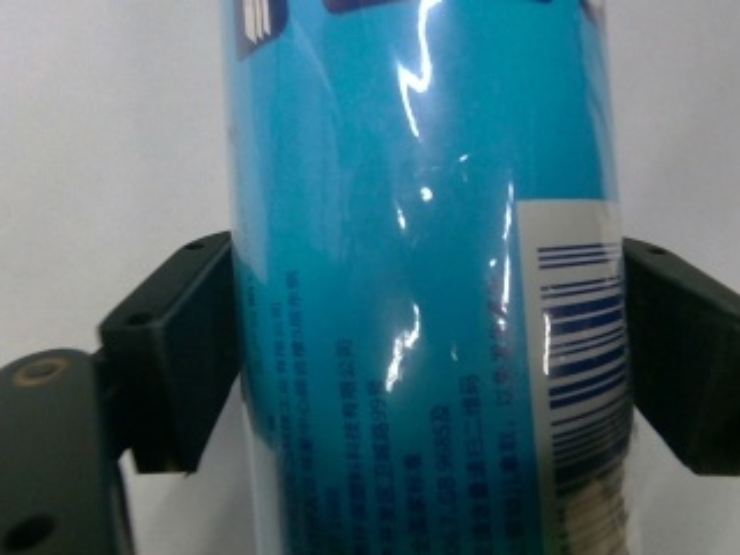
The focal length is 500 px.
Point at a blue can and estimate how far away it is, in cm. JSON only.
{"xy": [428, 230], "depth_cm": 6.1}
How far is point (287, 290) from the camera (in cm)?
6.6
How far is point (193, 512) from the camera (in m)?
0.11
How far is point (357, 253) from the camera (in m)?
0.06
